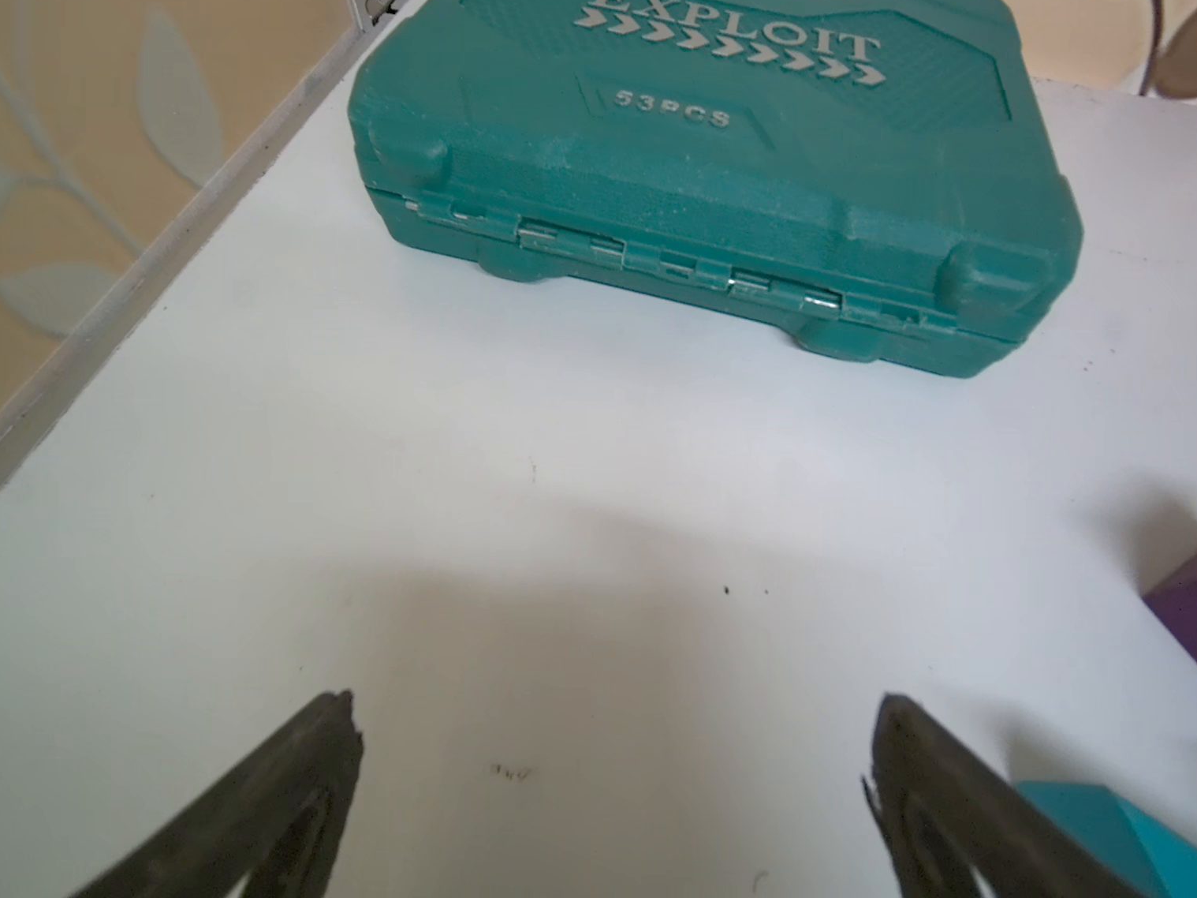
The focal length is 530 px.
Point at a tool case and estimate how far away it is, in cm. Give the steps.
Position in the image: (744, 146)
Endpoints: (364, 63), (1074, 204)
Span in pixels = √((1074 − 364)² + (204 − 63)²) = 724 px
Real span ≈ 23.3 cm
Depth = focal length × real span / span in pixels = 530 × 23.3 / 724 = 17.1 cm
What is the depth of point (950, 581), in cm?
15.8
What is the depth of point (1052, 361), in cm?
20.5
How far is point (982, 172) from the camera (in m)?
0.17
